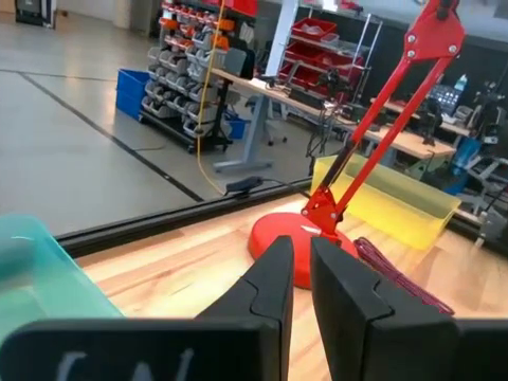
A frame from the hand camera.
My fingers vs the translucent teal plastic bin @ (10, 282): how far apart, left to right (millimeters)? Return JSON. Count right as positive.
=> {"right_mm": -234}
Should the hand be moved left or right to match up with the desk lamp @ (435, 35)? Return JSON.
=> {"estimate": "right"}
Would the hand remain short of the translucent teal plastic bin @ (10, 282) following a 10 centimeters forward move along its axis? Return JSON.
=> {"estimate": true}
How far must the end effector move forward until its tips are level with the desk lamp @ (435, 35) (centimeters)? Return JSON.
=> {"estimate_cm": 26.0}
